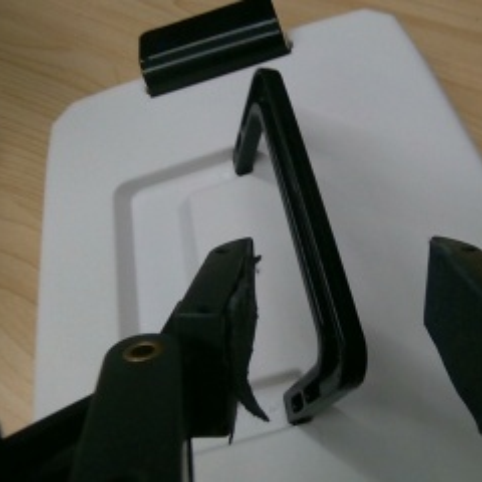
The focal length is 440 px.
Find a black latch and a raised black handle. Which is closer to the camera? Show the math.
Black latch: pixel (213, 45), depth ~ 19.5 cm
Raised black handle: pixel (304, 229), depth ~ 11.3 cm
Comparison: 11.3 < 19.5
Closer: raised black handle
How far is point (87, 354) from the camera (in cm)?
15.2
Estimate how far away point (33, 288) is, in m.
0.20
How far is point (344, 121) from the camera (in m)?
0.18
